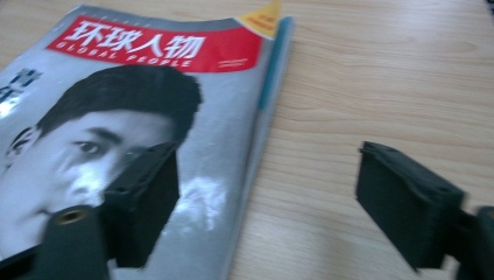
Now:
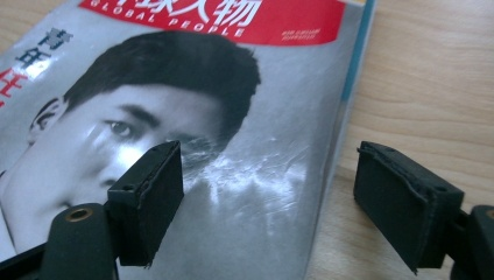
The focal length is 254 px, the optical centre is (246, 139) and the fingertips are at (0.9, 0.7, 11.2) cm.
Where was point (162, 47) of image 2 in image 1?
[122, 79]
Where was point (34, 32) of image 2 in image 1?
[5, 72]
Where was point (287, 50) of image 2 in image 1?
[222, 75]
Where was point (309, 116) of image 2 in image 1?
[237, 124]
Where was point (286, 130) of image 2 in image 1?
[221, 136]
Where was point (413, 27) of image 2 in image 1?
[322, 52]
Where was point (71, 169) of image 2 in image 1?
[46, 183]
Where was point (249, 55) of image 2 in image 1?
[193, 81]
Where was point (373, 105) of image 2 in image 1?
[289, 112]
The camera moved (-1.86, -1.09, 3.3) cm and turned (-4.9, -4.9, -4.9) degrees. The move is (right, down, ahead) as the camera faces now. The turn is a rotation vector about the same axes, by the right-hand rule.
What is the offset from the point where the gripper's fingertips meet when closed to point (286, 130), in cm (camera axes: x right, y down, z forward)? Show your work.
Same point in image 1: (221, 136)
Lens distortion: small
With the camera's turn undone = (221, 136) rotated by (4.9, 4.9, 4.9) degrees = (244, 113)
Parallax in x = 244 - 286 = -42 px
Pixels from centre = 244 - 246 = -2 px
Depth = (focal length * move right - pixels from centre * move ahead) / parallax = (254 * (-1.86) - (-2) * 3.3) / (-42) = (-472.44 - (-6.6)) / (-42) = -465.84 / (-42) = 11.1 cm
Right of the camera = (x - centre x) * depth / focal length = (286 - 246) * 11.1 / 254 = 1.7 cm
Down from the camera = (y - centre y) * depth / focal length = (130 - 139) * 11.1 / 254 = -0.4 cm
From the fingertips = (right, down, depth) - fingertips = (1.7, -0.4, 11.1) - (0.9, 0.7, 11.2) = (0.8, -1.1, -0.1) cm
Between the fingers? maybe
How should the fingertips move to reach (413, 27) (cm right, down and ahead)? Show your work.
Same point in image 1: (322, 52)
Lens distortion: small
With the camera's turn undone = (322, 52) rotated by (4.9, 4.9, 4.9) degrees = (358, 32)
Parallax in x = 358 - 413 = -55 px
Pixels from centre = 358 - 246 = 112 px
Depth = (focal length * move right - pixels from centre * move ahead) / parallax = (254 * (-1.86) - 112 * 3.3) / (-55) = (-472.44 - 369.6) / (-55) = -842.04 / (-55) = 15.3 cm
Right of the camera = (x - centre x) * depth / focal length = (413 - 246) * 15.3 / 254 = 10.1 cm
Down from the camera = (y - centre y) * depth / focal length = (27 - 139) * 15.3 / 254 = -6.7 cm
From the fingertips = (right, down, depth) - fingertips = (10.1, -6.7, 15.3) - (0.9, 0.7, 11.2) = (9.2, -7.4, 4.1) cm
Between the fingers? no
